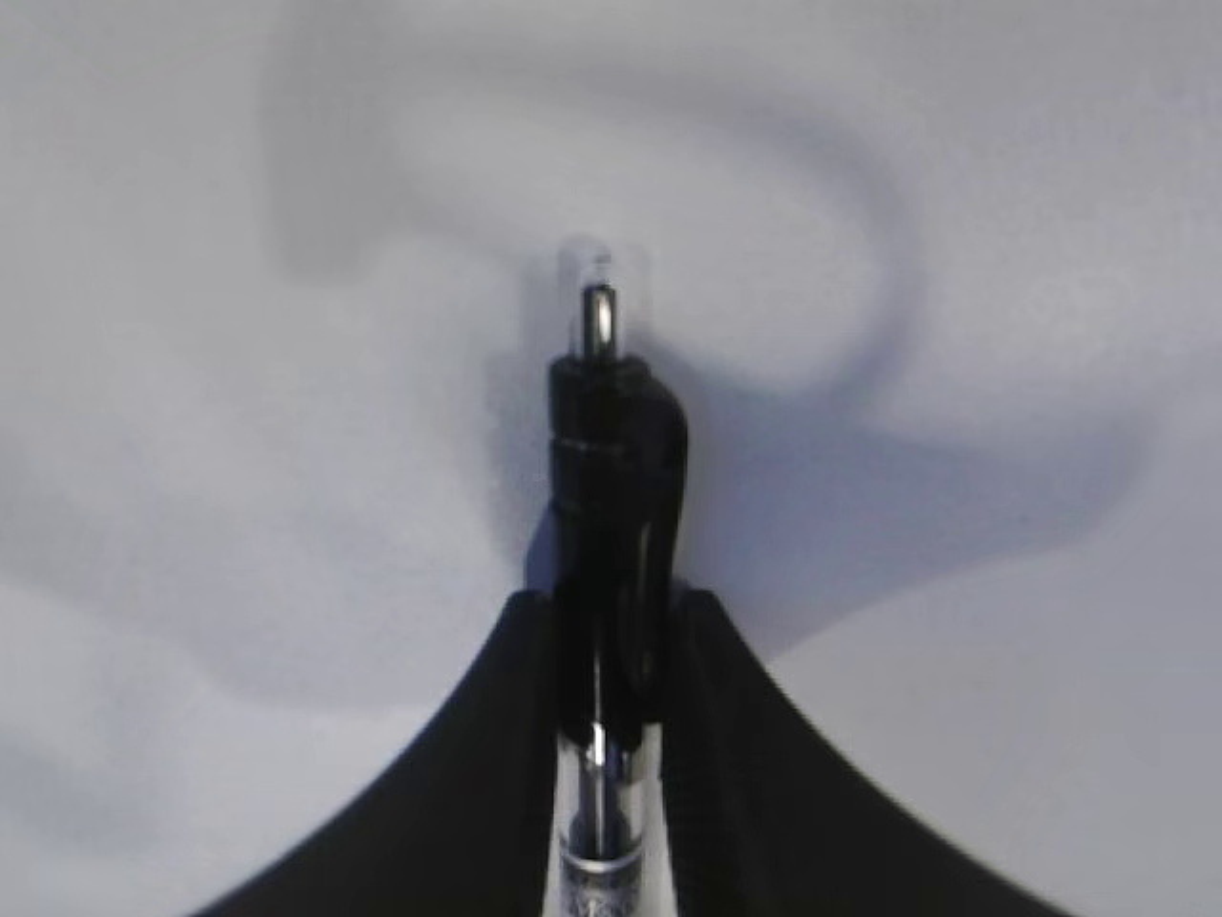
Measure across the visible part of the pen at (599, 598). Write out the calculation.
Physical span ≈ 1.4 cm
Endpoints: (554, 598), (669, 598)
Apparent span = 669 − 554 = 115 px
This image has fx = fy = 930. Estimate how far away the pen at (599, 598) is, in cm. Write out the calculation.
Distance = focal length × physical span / apparent span = 930 × 1.4 / 115 = 11.3 cm
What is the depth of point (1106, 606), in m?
0.12
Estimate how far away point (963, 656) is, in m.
0.12
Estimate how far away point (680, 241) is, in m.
0.11
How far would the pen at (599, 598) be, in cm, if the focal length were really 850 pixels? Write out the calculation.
Distance = focal length × physical span / apparent span = 850 × 1.4 / 115 = 10.3 cm
